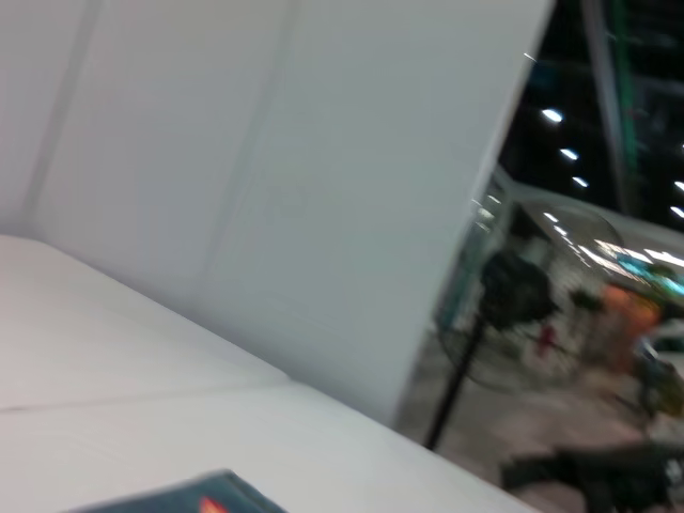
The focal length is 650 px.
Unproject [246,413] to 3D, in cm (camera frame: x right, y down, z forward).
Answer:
(-9.8, 17.1, 72.9)

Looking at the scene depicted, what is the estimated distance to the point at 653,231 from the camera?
5625 mm

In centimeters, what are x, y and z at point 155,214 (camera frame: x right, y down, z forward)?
(-30.9, -7.9, 112.8)

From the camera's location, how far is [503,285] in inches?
63.34

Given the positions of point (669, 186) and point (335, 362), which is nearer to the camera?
point (335, 362)

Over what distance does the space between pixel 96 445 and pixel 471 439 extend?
10.400ft

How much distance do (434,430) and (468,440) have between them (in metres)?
1.819

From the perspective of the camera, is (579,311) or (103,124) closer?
(103,124)

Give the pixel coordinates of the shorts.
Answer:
(192, 498)

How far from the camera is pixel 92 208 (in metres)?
1.185

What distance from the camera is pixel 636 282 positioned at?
18.391 feet

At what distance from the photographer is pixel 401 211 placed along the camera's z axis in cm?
94.6

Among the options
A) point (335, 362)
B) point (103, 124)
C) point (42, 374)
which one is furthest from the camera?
point (103, 124)

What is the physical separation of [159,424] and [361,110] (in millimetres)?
566

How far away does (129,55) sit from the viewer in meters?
1.168

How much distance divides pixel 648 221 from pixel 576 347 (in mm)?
1245

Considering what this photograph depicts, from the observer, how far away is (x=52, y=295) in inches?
36.08

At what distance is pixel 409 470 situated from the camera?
2.440 feet
